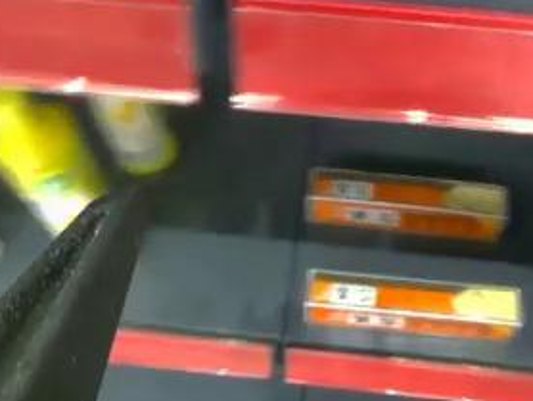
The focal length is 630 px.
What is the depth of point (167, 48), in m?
0.218
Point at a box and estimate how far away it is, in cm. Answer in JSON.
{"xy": [359, 302], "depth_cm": 55.6}
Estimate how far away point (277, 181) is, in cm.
64.5
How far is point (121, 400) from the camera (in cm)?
93.7
